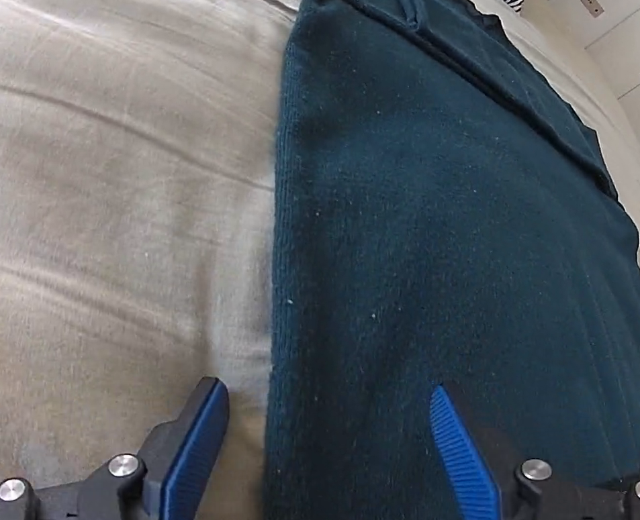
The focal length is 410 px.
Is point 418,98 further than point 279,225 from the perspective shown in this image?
Yes

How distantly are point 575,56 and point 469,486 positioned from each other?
122.7 centimetres

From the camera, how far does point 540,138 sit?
0.353m

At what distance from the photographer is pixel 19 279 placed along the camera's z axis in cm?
9.1

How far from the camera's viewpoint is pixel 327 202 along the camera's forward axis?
0.164 m

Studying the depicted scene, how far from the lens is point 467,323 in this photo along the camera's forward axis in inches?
7.11

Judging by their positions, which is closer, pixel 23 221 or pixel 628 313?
pixel 23 221

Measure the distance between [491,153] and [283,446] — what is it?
24.2cm

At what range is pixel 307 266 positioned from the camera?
0.146m

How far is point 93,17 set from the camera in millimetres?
137

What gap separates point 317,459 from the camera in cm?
11.8

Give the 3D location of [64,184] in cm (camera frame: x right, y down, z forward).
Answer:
(-7.9, -2.4, 10.8)

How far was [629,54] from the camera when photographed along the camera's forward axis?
5.161 ft

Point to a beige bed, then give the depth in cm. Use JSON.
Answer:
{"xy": [11, 137], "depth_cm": 10.2}

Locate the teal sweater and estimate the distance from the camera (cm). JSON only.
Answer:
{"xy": [433, 244], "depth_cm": 18.8}

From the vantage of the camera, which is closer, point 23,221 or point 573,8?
point 23,221

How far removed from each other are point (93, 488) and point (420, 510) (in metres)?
0.115

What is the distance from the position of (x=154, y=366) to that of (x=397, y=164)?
0.148 metres

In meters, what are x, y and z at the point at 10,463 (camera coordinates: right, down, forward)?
(-0.078, 0.050, 0.072)
